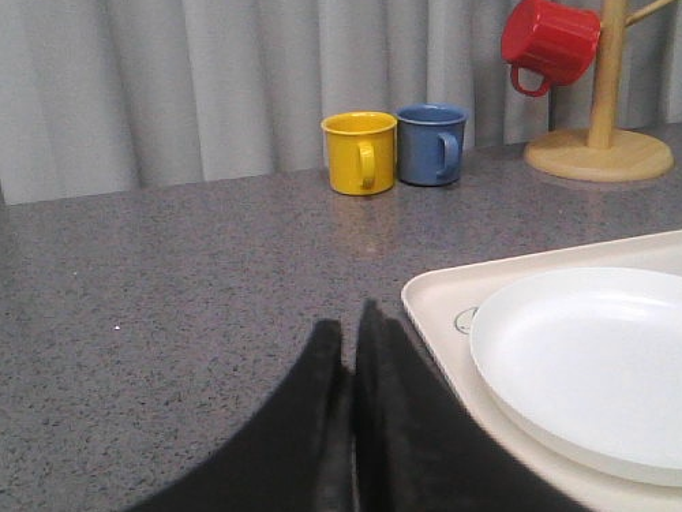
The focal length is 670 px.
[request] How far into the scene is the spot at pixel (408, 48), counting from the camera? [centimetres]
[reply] Around 73.0 centimetres.
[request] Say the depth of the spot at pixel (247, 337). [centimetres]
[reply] Around 45.4 centimetres.
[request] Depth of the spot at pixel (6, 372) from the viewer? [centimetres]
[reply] Around 43.6 centimetres.
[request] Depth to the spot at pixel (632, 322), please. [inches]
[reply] Around 17.1 inches.
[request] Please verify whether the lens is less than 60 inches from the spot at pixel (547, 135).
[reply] Yes.
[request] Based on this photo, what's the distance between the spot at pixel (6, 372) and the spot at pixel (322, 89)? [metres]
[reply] Around 0.429 metres.
